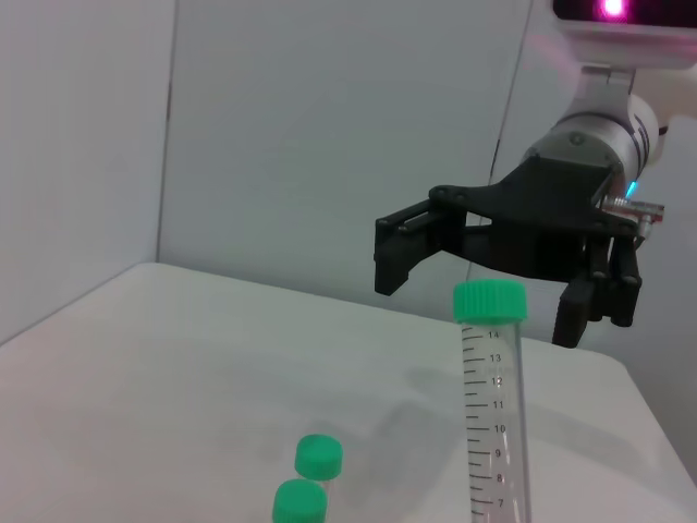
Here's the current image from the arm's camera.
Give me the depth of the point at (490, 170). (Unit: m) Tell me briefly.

0.766 m, roughly.

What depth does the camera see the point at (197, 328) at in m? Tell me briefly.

Approximately 0.665 m.

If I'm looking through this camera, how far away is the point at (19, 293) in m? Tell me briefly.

It's about 0.563 m away.

